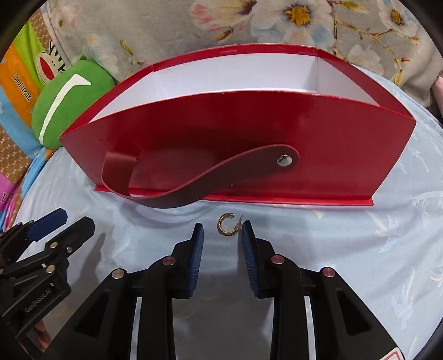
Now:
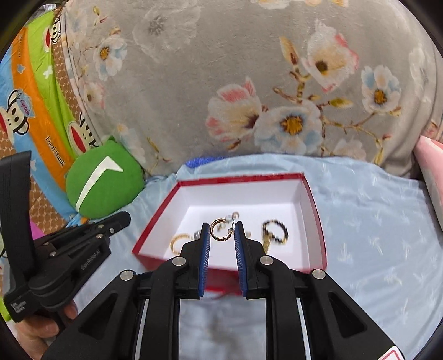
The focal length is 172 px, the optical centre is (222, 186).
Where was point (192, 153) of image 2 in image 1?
[172, 50]
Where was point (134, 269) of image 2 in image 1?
[80, 184]
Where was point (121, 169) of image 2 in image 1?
[89, 83]
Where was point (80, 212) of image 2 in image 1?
[44, 144]
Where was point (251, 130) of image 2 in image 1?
[246, 16]
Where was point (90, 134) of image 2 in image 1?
[60, 59]
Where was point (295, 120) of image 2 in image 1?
[302, 9]
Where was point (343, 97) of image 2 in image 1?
[356, 2]
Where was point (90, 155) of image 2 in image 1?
[57, 79]
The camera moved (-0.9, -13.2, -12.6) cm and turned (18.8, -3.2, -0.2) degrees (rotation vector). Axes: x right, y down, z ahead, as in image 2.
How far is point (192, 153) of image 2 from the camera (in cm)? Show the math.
Same point in image 1: (172, 50)
Lens distortion: too large to triangulate
Depth by eye: about 59.6 cm
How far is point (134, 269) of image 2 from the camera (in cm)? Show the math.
Same point in image 1: (80, 184)
Lens distortion: too large to triangulate
Depth by eye: about 33.5 cm
